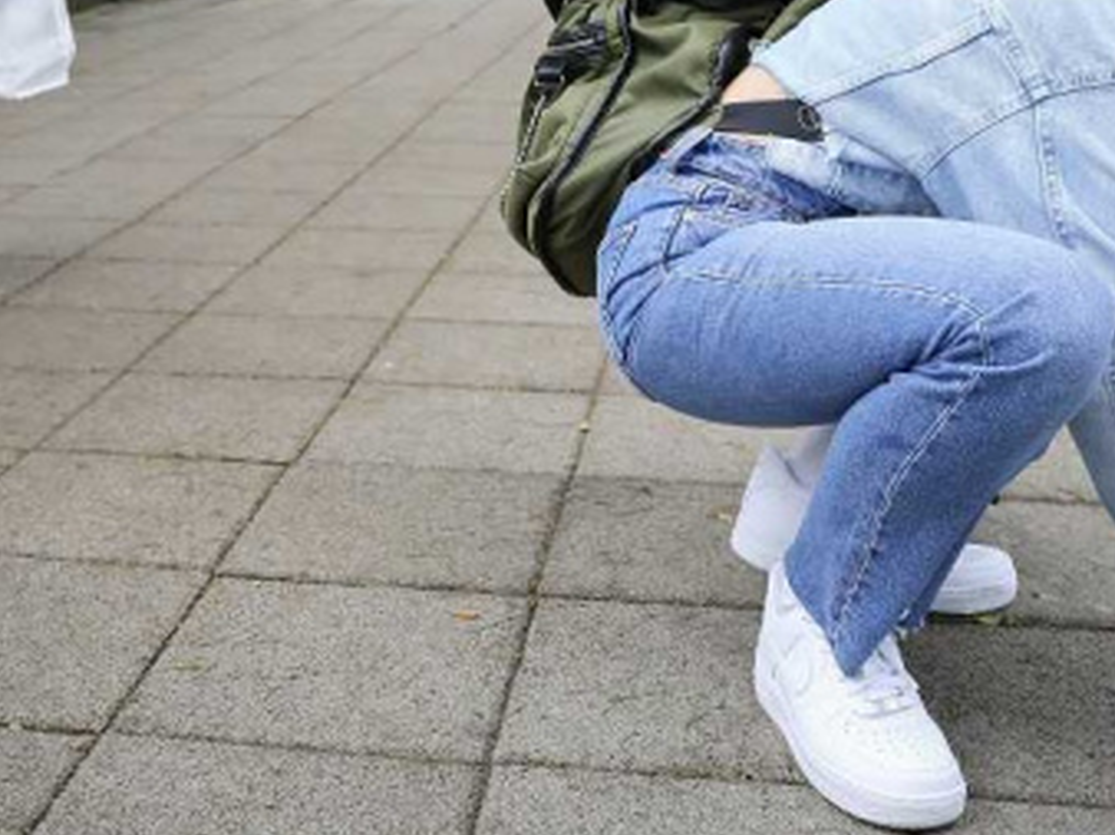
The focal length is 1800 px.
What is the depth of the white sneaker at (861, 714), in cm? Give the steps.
Edge pixels: (776, 564), (914, 831)
True size across the view: about 32.9 cm
Apparent size = sqrt((914 - 776)^2 + (831 - 564)^2) = 301 px
Distance from the camera = focal length * true size / apparent size = 1800 * 32.9 / 301 = 196.7 cm
